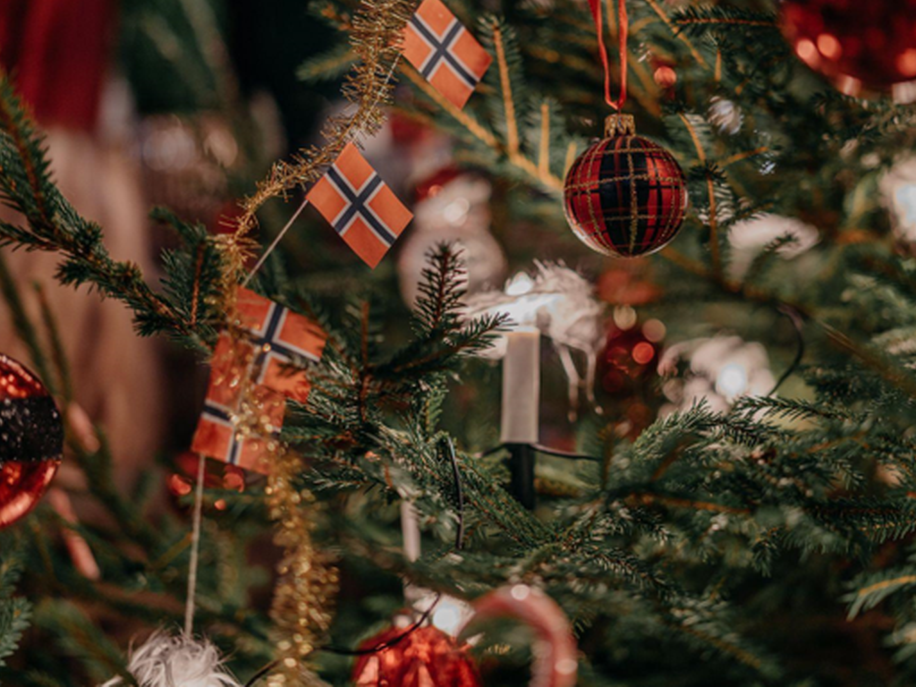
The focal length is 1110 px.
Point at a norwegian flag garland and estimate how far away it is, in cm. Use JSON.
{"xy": [265, 373], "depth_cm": 43.4}
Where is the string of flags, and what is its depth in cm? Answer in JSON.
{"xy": [358, 185], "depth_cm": 47.7}
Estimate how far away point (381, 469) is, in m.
0.432
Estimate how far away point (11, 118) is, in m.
0.398
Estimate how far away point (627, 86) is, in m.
0.646
